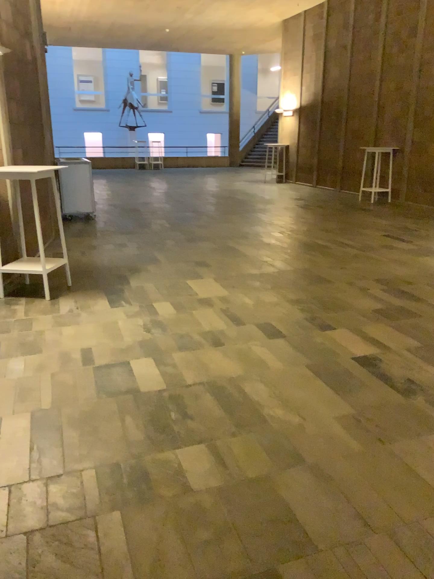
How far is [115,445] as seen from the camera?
7.81 feet

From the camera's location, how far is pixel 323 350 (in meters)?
3.44

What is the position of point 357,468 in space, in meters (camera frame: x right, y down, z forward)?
(0.66, 0.86, 2.23)

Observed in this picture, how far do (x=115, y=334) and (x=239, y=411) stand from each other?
1.39 m

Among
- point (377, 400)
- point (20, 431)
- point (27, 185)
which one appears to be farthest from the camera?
point (27, 185)

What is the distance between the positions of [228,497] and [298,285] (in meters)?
3.00

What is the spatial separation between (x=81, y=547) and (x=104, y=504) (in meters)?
0.22

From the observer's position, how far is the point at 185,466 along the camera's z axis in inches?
88.2

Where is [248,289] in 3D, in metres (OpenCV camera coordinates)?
(0.32, 0.06, 4.68)

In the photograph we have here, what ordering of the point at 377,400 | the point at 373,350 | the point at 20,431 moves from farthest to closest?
the point at 373,350 → the point at 377,400 → the point at 20,431

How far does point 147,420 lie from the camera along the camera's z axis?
259cm

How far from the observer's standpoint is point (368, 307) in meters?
4.27

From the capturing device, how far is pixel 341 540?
6.06ft

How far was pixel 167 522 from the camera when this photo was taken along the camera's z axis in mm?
1926

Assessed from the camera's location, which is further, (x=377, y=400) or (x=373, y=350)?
(x=373, y=350)

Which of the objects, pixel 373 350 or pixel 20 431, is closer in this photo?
pixel 20 431

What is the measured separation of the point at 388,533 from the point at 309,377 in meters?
1.24

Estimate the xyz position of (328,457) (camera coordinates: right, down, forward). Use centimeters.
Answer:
(54, 84, 231)

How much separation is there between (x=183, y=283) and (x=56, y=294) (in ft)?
4.01

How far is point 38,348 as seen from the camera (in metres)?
3.45

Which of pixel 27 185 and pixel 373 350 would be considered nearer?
pixel 373 350

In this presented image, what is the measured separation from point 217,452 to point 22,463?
914mm

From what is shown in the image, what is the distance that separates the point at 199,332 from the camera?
3.73 m
